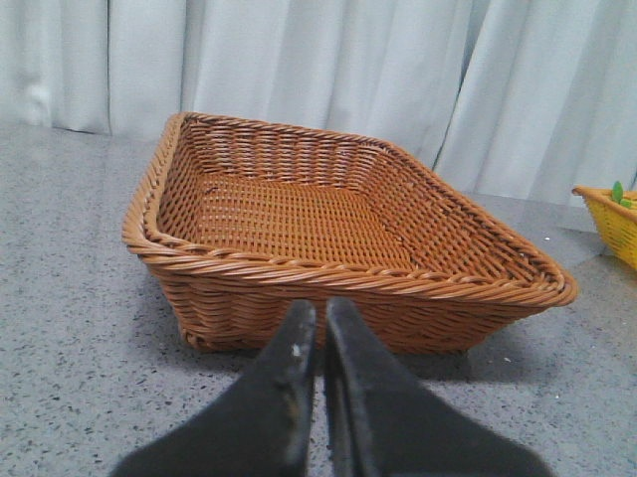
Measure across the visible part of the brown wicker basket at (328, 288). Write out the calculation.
Physical size ≈ 23.7 cm
Edges: (124, 221), (574, 280)
Apparent size = √((574 - 124)² + (280 - 221)²) = 454 px
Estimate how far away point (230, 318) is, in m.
0.24
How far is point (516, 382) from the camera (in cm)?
29.1
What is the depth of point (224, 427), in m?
0.06
